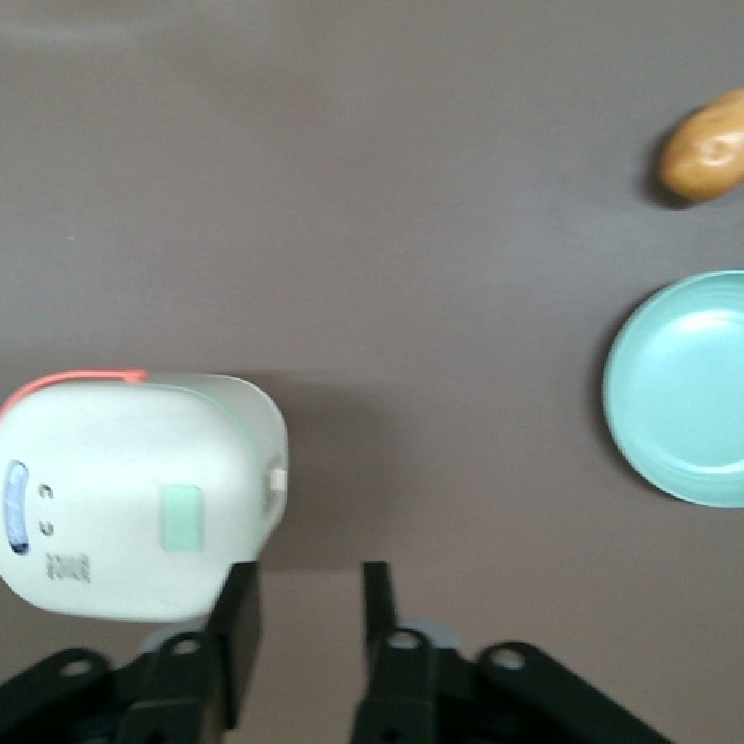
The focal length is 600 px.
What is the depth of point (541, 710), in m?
0.09
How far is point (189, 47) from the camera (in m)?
0.54
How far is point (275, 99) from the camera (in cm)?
53.4
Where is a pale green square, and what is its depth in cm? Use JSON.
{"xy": [183, 518], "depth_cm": 38.2}
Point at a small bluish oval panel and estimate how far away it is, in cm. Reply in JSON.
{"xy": [14, 504], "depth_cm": 39.3}
